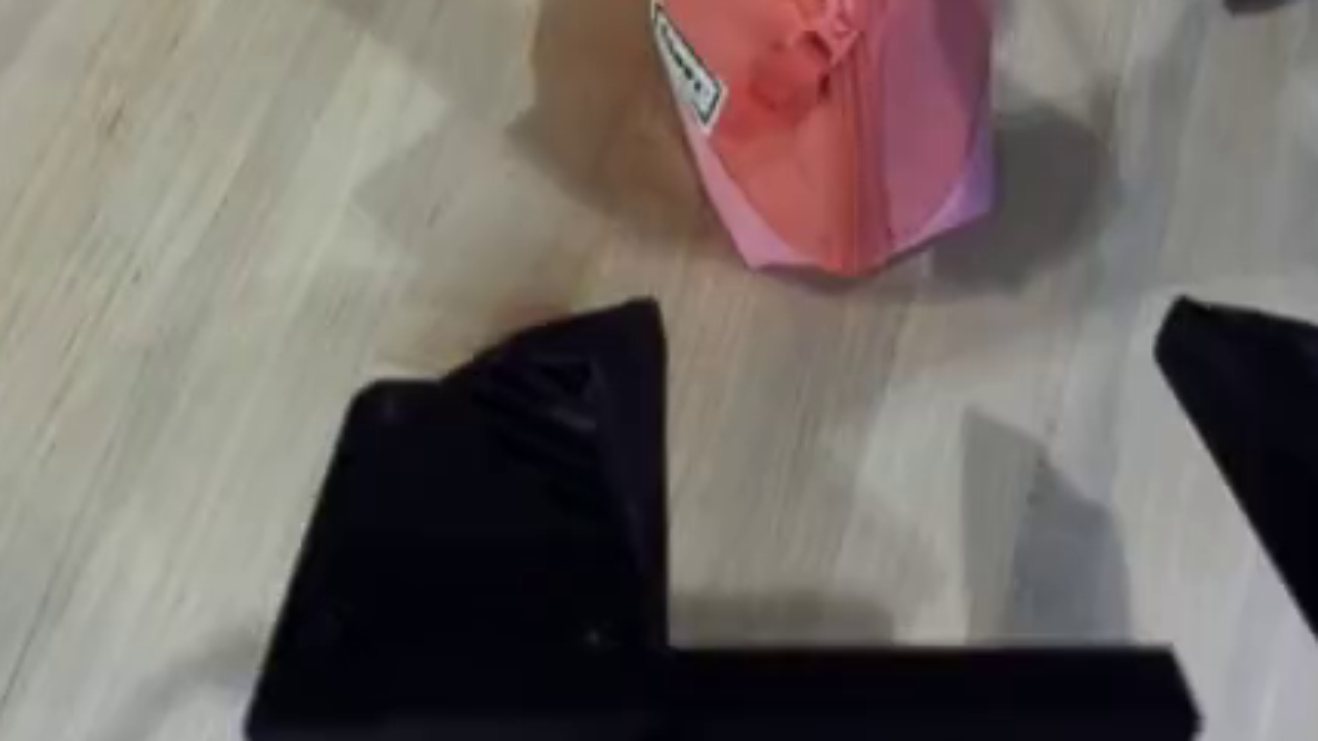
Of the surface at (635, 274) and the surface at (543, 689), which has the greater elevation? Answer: The surface at (543, 689).
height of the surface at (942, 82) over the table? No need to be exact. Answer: 6cm.
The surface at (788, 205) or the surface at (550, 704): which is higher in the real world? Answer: The surface at (550, 704).
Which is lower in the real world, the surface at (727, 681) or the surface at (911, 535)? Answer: The surface at (911, 535).
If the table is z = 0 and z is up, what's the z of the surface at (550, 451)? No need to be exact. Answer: 20cm.
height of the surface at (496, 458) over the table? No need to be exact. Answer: 20cm.
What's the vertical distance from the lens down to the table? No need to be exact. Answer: 30cm.
